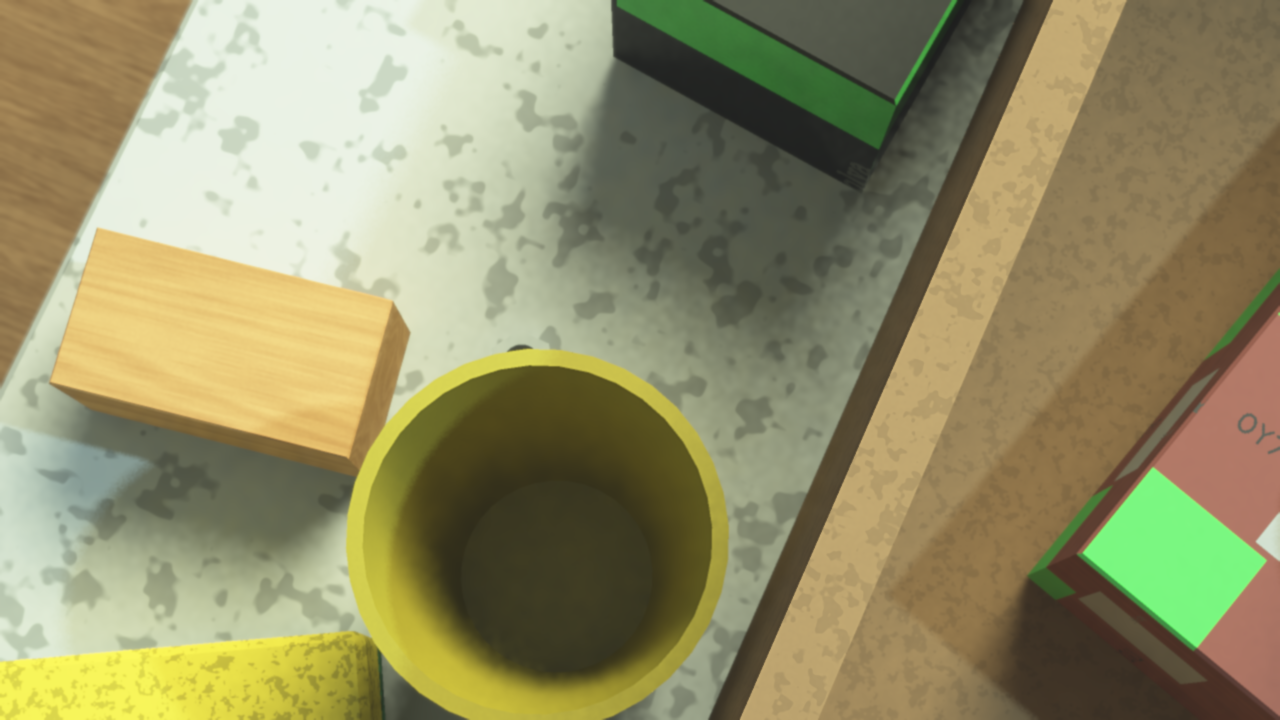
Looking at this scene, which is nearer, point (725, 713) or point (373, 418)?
point (725, 713)

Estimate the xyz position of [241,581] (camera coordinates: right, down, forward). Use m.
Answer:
(-0.088, 0.049, 0.462)

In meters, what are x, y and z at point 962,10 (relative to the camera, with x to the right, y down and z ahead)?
(0.072, -0.078, 0.466)

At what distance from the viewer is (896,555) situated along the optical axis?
46.0cm

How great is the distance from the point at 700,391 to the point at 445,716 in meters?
0.09

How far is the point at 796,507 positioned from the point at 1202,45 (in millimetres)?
142

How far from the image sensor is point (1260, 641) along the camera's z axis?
1.321 feet

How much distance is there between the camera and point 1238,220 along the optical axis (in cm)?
47.4

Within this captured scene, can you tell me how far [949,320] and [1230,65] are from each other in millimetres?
212

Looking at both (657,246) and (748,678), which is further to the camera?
(657,246)

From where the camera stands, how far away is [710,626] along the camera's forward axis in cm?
46.1

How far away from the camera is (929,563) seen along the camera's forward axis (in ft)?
1.51

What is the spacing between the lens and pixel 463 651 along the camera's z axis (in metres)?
0.42

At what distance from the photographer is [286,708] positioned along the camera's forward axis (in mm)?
429

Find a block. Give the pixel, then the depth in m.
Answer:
(231, 352), 0.436 m

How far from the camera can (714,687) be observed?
458 mm

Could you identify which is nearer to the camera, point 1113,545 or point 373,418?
point 1113,545

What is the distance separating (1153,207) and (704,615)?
0.17m
